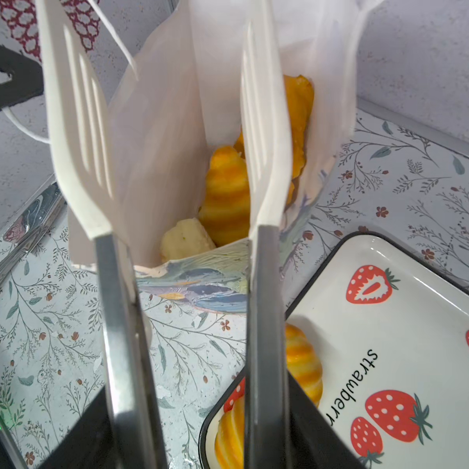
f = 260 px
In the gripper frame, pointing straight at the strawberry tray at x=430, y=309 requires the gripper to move down.
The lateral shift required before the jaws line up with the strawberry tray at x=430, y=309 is 28.5 cm right.
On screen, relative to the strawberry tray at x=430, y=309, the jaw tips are lower.
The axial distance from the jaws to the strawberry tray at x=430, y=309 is 18.2 cm.
